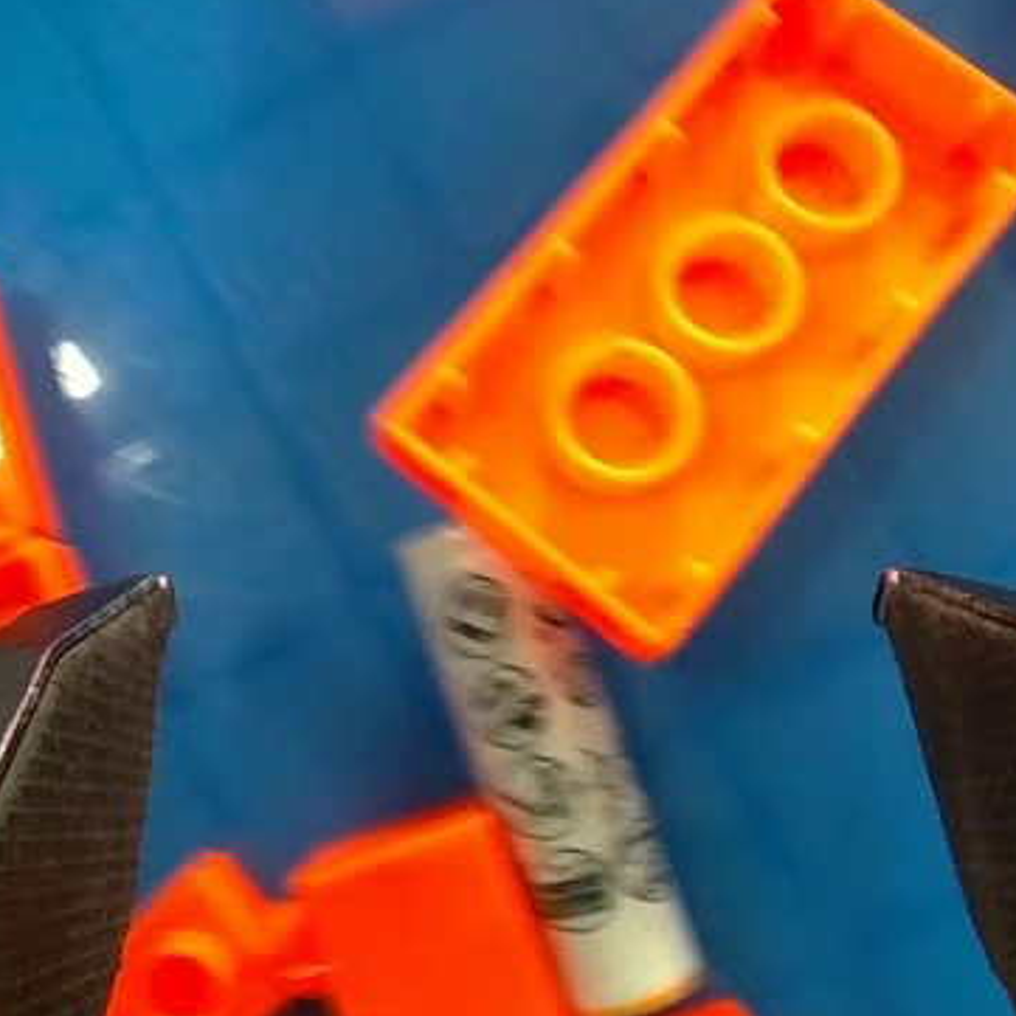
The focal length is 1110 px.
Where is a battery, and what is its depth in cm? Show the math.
Pixel: (544, 769)
Endpoints: (460, 527), (646, 1013)
Size in pixels = √((646 − 460)² + (1013 − 527)²) = 520 px
Real size ≈ 5.2 cm
Depth = focal length × real size ÷ size in pixels = 1110 × 5.2 ÷ 520 = 11.1 cm
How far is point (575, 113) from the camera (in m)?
0.123
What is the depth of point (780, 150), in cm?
11.2
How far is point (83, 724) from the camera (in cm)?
7.9
